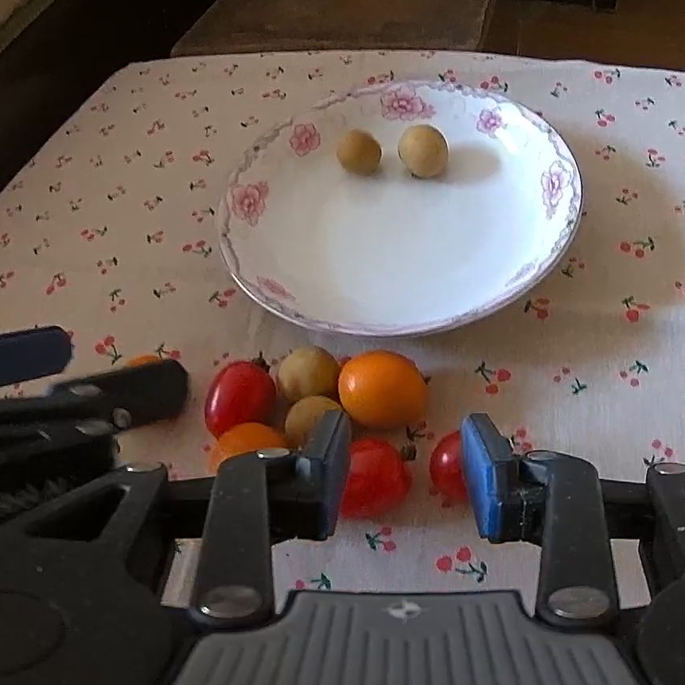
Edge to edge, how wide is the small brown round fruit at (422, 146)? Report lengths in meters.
0.028 meters

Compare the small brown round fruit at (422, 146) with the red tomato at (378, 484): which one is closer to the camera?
the red tomato

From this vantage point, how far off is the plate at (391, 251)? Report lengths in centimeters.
30.5 centimeters

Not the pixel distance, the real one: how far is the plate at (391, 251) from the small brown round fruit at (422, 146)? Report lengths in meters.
0.063 meters

